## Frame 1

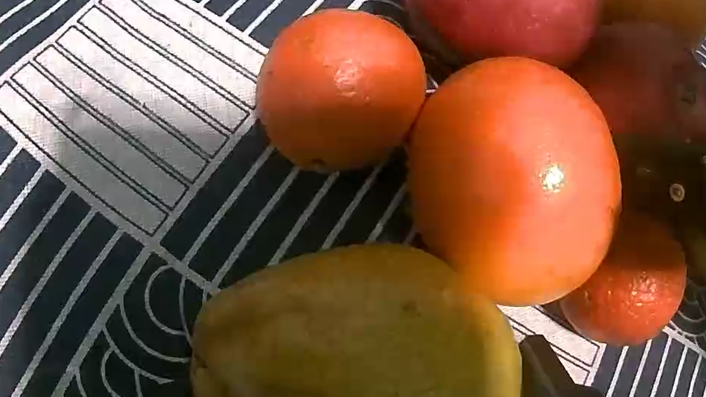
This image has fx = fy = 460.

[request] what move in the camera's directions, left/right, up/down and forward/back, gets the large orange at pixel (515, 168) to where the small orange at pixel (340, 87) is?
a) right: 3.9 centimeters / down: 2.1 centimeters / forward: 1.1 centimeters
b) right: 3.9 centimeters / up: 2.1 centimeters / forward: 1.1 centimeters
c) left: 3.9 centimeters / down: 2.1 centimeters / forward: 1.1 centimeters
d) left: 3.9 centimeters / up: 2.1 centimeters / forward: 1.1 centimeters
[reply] d) left: 3.9 centimeters / up: 2.1 centimeters / forward: 1.1 centimeters
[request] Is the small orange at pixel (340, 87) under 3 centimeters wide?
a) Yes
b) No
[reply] b) No
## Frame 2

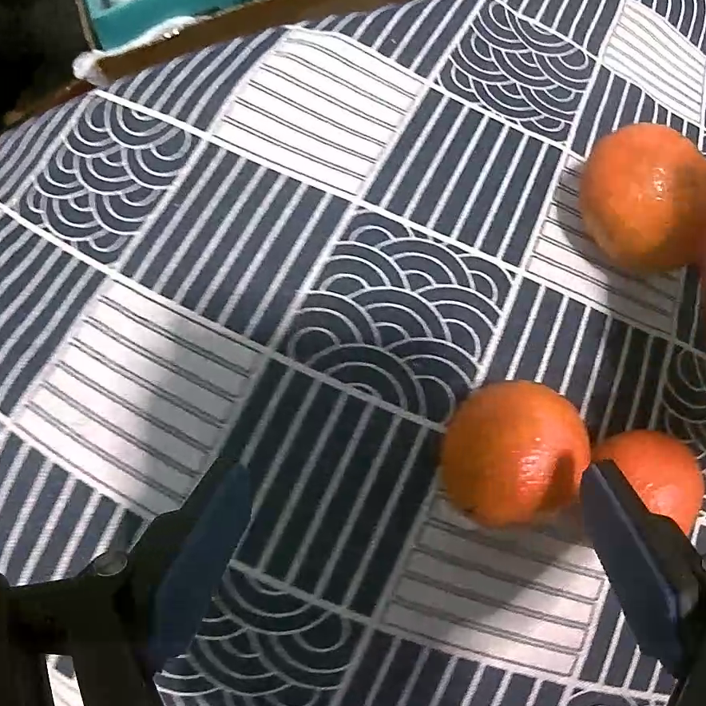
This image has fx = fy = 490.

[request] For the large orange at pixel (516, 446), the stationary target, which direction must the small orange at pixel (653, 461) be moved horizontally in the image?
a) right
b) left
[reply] b) left
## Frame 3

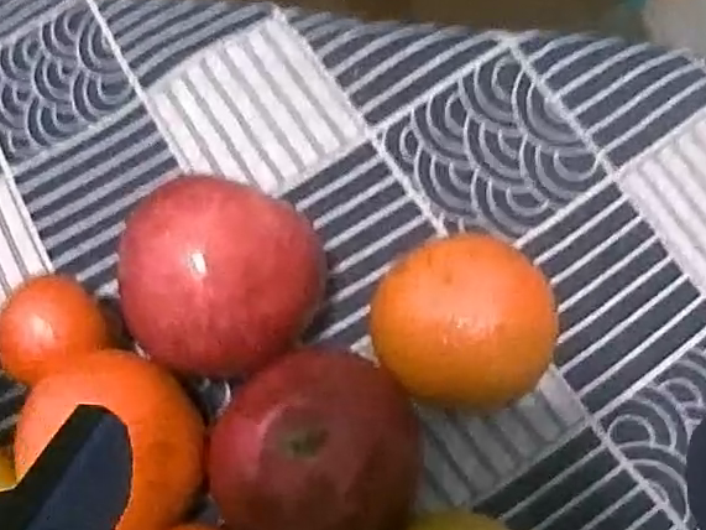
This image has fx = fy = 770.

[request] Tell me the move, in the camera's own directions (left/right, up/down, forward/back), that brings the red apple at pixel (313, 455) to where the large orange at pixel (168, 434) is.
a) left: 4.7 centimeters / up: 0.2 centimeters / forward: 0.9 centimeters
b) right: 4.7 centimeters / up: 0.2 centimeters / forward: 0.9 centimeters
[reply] a) left: 4.7 centimeters / up: 0.2 centimeters / forward: 0.9 centimeters
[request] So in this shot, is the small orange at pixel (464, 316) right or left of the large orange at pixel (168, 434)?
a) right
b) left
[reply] a) right
